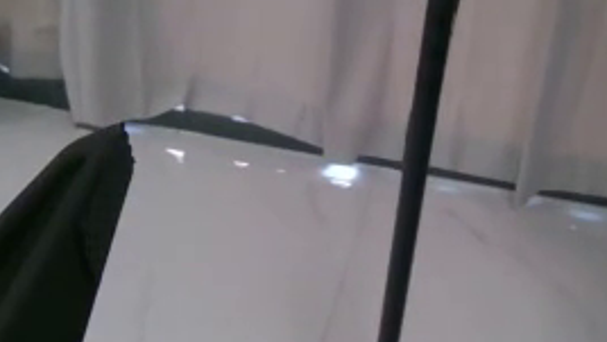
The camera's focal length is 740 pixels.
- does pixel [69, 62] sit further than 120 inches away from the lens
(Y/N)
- N
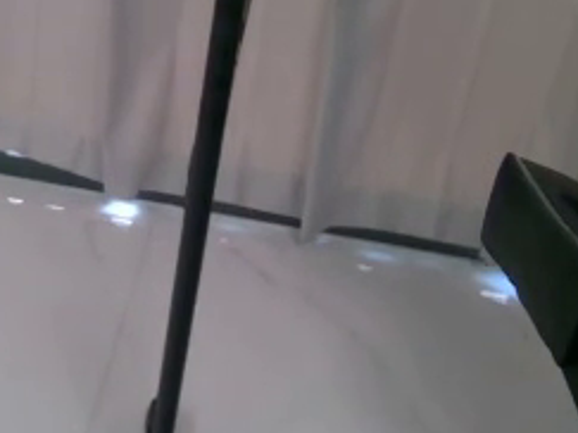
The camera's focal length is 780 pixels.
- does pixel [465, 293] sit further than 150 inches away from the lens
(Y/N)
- N
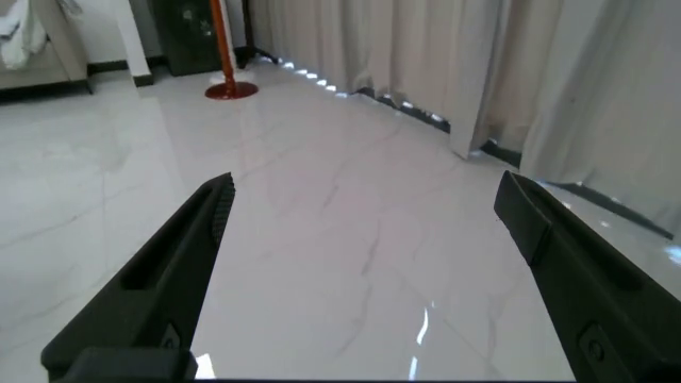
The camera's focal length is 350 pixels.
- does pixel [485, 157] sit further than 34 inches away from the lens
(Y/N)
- Y
